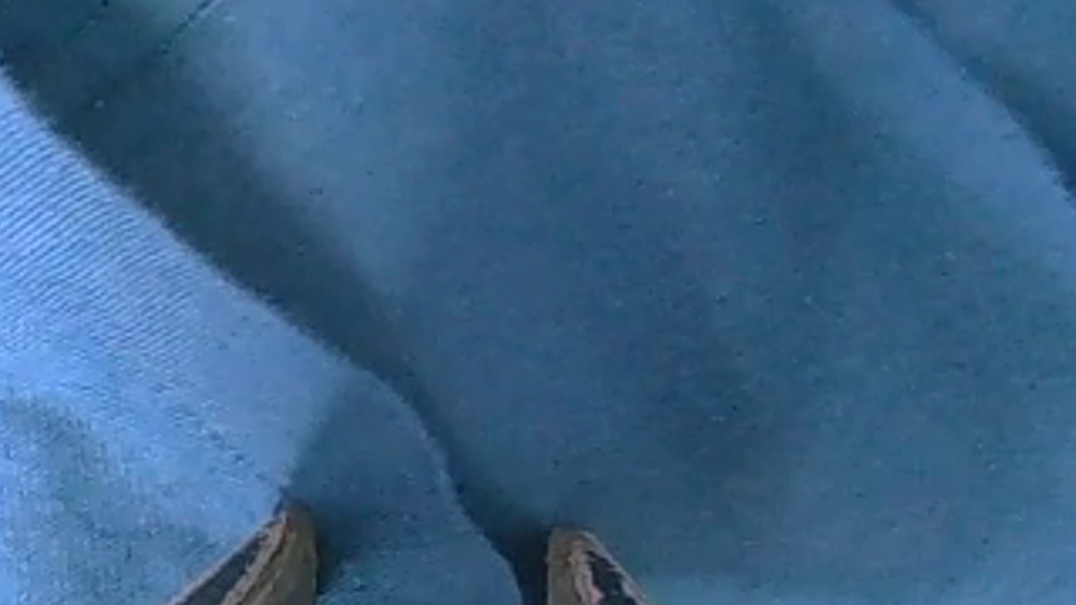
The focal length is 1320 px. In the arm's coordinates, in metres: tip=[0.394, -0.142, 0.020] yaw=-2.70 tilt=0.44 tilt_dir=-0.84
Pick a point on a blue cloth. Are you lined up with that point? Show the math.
Blue cloth: pixel (862, 102)
Spot straight below the gripper: (427, 554)
Offset right in the picture ≈ 0.041 m
Offset up in the picture ≈ 0.054 m
Picture right, in the arm's axes = (cos(yaw), sin(yaw)) = (cos(-2.70), sin(-2.70)) = (-0.904, -0.427)
Picture up, in the arm's axes = (-sin(yaw), cos(yaw)) = (0.427, -0.904)
Move = offset right · picture right + offset up · picture up = 0.041 · (-0.904, -0.427) + 0.054 · (0.427, -0.904) = (-0.014, -0.066) m
New position = tip + move = (0.394, -0.142) + (-0.014, -0.066) = (0.380, -0.208) m
Length of the move = √((-0.014)² + (-0.066)²) = 0.067 m
Lined up (within 0.02 m)? 0.067 ≥ 0.02, so no
